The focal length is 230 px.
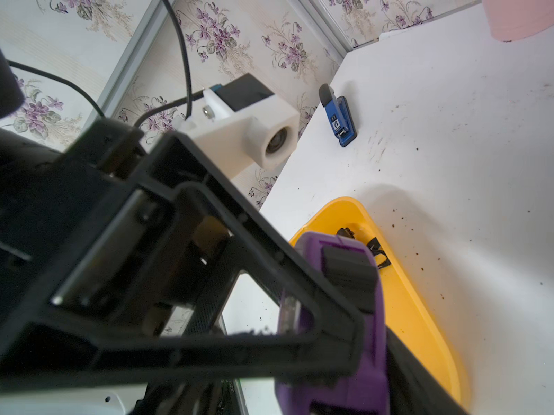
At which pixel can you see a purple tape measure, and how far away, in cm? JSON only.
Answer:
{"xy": [376, 345], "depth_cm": 6.4}

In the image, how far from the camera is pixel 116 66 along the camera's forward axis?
48.1 centimetres

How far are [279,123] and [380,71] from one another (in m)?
0.457

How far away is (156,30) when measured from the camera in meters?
0.482

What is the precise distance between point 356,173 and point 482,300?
0.243 m

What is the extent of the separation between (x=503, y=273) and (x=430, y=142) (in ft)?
0.592

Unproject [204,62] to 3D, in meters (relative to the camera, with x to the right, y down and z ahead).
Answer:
(-0.165, -0.315, 0.553)

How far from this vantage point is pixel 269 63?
2.006 ft

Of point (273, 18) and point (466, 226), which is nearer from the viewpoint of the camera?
point (466, 226)

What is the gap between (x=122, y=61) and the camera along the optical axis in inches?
18.92

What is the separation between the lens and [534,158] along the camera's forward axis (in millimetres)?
210

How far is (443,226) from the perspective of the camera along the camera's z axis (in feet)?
0.823

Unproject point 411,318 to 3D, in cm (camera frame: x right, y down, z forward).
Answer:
(14.3, 11.0, 23.8)

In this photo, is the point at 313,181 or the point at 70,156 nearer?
the point at 70,156

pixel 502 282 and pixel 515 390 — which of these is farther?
pixel 502 282

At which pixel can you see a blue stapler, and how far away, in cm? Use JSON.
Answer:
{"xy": [339, 120], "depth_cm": 44.0}

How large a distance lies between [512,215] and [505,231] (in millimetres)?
16

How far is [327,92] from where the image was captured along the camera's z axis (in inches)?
19.20

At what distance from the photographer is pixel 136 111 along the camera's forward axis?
521 mm
